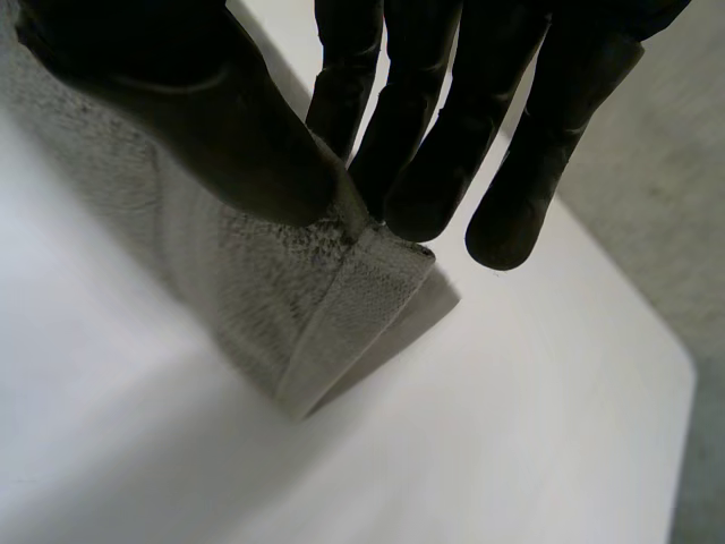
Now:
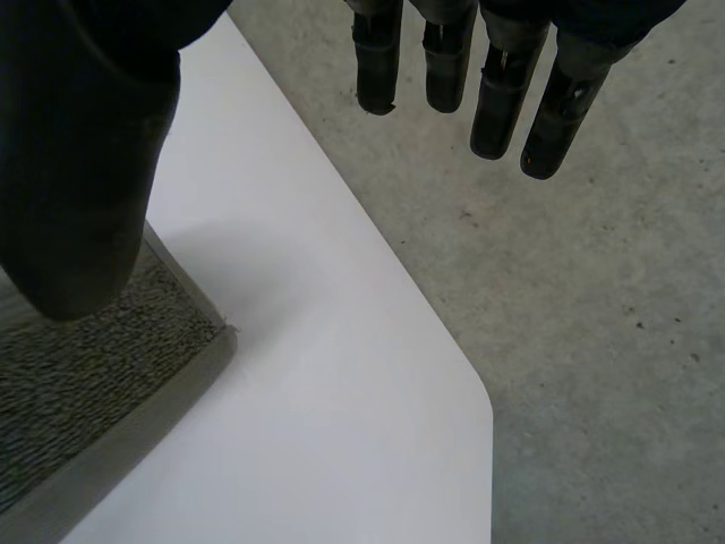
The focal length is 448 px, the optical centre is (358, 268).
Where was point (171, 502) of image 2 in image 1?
[437, 350]
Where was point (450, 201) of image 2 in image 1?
[639, 180]
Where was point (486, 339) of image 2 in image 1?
[686, 307]
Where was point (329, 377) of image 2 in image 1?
[527, 312]
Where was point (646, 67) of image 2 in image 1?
out of view
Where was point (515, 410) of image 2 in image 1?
out of view
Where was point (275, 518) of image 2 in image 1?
[493, 378]
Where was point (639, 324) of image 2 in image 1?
out of view
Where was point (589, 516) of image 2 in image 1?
out of view
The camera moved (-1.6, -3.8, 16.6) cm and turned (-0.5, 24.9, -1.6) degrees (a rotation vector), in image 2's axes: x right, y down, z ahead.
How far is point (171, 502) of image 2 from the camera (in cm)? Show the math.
Match in image 1: (437, 350)
Lens distortion: small
With the camera's turn undone = (437, 350) rotated by (0.5, -24.9, 1.6) degrees = (236, 347)
Shift in y = 347 - 502 = -155 px
Pixels from centre = 347 - 268 = 79 px
Depth = (focal length * move down - pixels from centre * move ahead) / shift = (448 * (-3.8) - 79 * 16.6) / (-155) = (-1702.4 - 1311.4) / (-155) = -3013.8 / (-155) = 19.4 cm
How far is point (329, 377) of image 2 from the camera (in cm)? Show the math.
Match in image 1: (527, 312)
Lens distortion: small
With the camera's turn undone = (527, 312) rotated by (0.5, -24.9, 1.6) degrees = (324, 307)
Shift in y = 307 - 377 = -70 px
Pixels from centre = 307 - 268 = 39 px
Depth = (focal length * move down - pixels from centre * move ahead) / shift = (448 * (-3.8) - 39 * 16.6) / (-70) = (-1702.4 - 647.4) / (-70) = -2349.8 / (-70) = 33.6 cm
